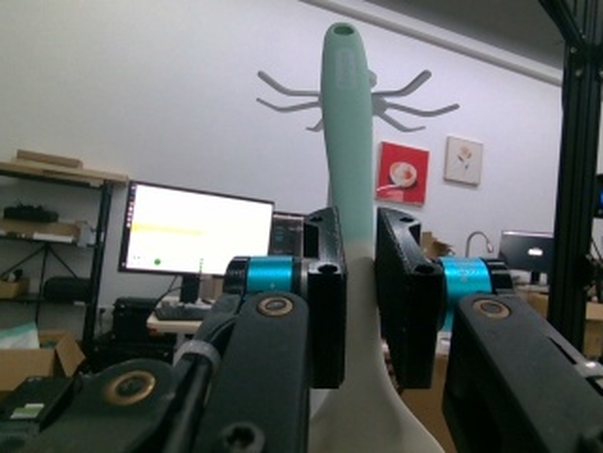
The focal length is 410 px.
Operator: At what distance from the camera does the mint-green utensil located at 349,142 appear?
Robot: 0.128 m.
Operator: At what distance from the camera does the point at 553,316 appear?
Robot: 1.280 m.
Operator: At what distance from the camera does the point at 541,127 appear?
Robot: 3.802 m.
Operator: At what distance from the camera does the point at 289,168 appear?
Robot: 3.165 m.
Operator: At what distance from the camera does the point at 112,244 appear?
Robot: 2.885 m.
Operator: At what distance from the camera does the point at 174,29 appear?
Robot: 2.985 m.
